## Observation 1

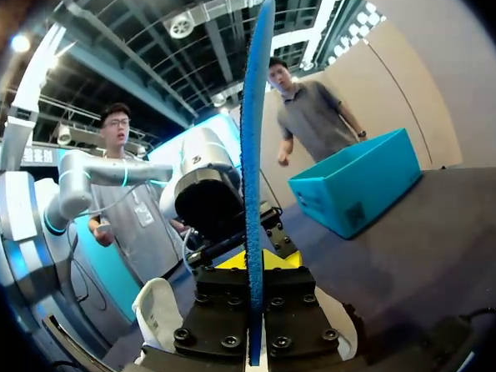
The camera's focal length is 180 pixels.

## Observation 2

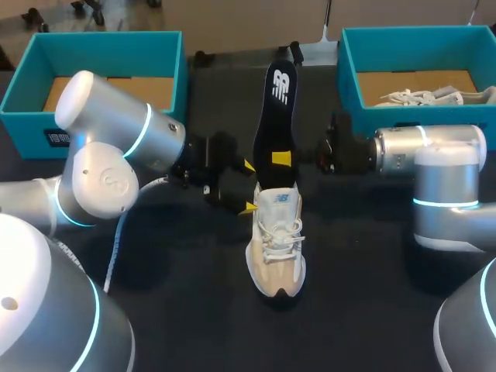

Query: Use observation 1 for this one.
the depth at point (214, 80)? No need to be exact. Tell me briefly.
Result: 5513 millimeters or so.
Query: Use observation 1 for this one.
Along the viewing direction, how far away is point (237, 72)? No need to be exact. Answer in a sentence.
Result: I'd say 5279 millimeters.
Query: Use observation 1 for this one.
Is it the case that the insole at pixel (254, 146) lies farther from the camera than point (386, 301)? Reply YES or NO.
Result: NO
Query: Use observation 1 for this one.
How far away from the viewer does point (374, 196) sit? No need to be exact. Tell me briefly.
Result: 303 millimeters.
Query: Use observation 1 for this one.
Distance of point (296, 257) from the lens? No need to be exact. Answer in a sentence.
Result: It's about 157 millimeters away.
